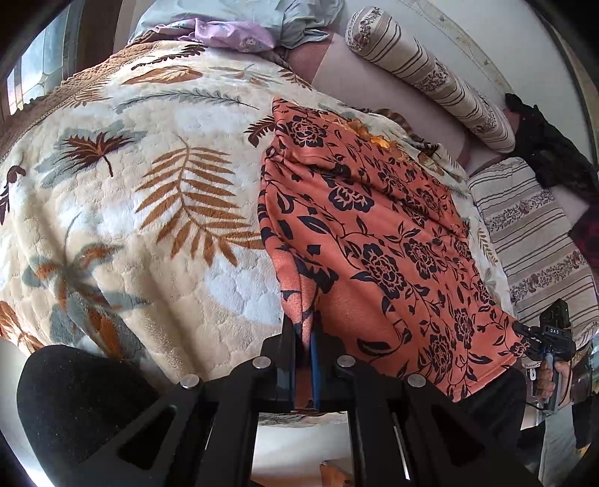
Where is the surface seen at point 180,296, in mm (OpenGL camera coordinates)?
(-90, -30, -158)

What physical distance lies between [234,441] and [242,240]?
0.177m

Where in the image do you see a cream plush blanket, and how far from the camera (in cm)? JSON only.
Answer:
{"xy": [112, 232], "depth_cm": 14.7}

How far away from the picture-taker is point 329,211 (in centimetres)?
27.3

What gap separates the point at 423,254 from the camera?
31.5cm

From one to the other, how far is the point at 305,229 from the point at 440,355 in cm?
23.0

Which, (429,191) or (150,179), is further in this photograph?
(429,191)

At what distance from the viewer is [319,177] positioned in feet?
0.904

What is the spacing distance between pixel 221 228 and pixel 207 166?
0.279 ft

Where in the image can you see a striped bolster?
(430, 78)

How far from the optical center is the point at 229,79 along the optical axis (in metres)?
0.364

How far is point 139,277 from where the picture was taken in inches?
5.48

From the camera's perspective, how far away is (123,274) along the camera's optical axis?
5.17 inches

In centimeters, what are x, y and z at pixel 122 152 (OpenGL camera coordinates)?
(-20.3, 12.1, -18.6)

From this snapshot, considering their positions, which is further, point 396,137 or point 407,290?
point 396,137

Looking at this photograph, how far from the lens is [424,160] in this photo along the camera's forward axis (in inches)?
23.95

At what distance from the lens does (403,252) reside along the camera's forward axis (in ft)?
0.958

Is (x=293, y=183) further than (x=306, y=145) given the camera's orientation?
No

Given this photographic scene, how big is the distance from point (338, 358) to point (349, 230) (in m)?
0.204
